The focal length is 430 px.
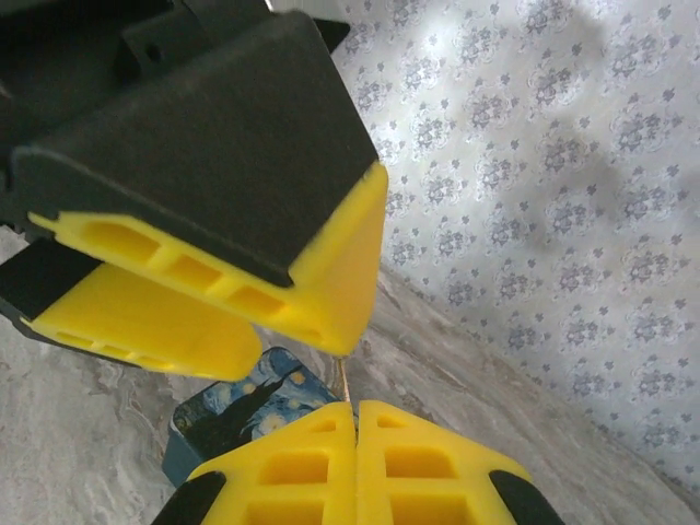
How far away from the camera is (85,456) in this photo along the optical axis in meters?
0.345

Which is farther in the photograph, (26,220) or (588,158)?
(588,158)

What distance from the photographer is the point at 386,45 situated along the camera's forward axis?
0.637 m

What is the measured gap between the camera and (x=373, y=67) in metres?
0.656

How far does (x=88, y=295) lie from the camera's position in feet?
0.396

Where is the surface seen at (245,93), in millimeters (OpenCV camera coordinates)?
(-17, -27, 68)

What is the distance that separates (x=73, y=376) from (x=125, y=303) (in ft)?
1.110

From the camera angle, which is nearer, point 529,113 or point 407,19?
point 529,113

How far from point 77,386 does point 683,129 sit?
70.4cm

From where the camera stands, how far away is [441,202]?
671mm

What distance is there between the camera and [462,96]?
60.7 cm

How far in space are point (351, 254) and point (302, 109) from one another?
0.089 feet

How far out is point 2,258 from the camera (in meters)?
0.455

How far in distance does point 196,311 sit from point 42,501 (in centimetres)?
29.7

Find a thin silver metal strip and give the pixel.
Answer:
(345, 377)

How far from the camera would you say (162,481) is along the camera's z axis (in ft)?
1.157

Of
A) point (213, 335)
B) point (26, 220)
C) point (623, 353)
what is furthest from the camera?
point (623, 353)

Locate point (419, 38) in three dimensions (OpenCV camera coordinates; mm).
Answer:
(98, -323, 611)
